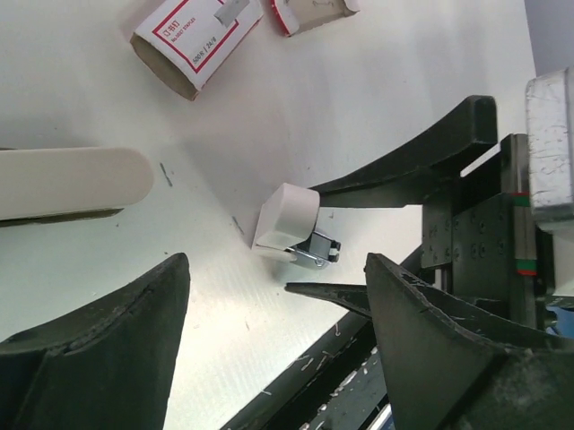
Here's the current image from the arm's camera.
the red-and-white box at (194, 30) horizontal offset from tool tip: 4.0cm left
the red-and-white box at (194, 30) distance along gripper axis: 10.5cm
